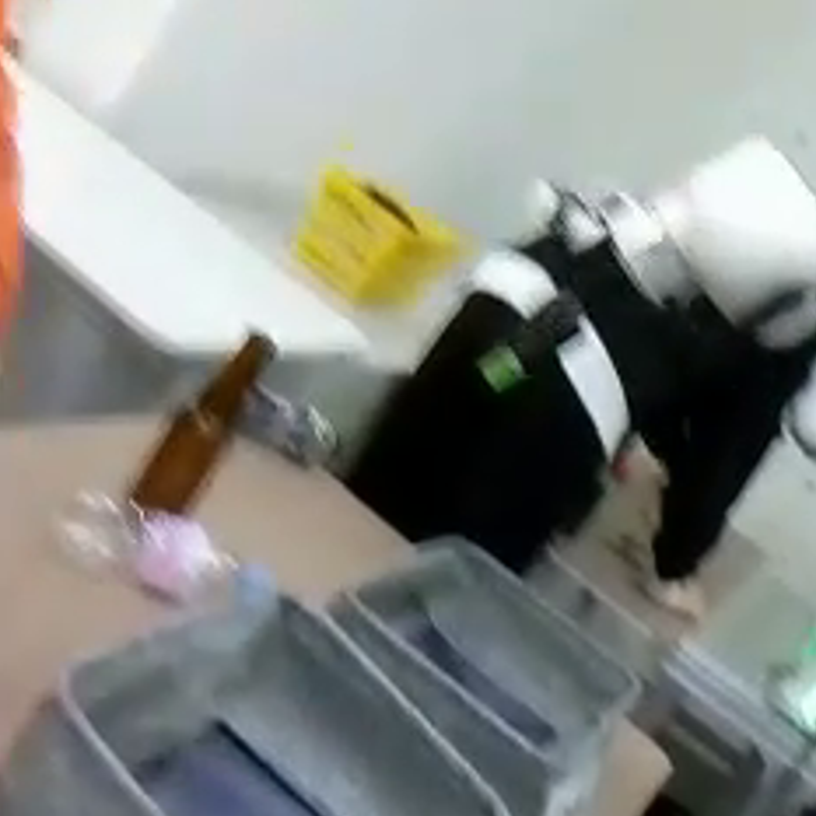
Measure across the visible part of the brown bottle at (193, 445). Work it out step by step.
True size ≈ 15.9 cm
Endpoints: (153, 509), (262, 338)
Apparent size = sqrt((262 - 153)^2 + (509 - 338)^2) = 203 px
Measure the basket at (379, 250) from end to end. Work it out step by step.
True size ≈ 28.3 cm
Endpoints: (310, 210), (427, 280)
Apparent size = sqrt((427 - 310)^2 + (280 - 210)^2) = 136 px
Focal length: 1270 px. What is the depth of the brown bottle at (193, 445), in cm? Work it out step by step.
Distance from the camera = focal length * true size / apparent size = 1270 * 15.9 / 203 = 99.5 cm
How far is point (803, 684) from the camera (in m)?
2.15
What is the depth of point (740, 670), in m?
2.19
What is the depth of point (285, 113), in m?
2.60
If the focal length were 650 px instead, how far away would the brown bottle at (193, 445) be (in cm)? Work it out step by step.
Distance from the camera = focal length * true size / apparent size = 650 * 15.9 / 203 = 50.9 cm
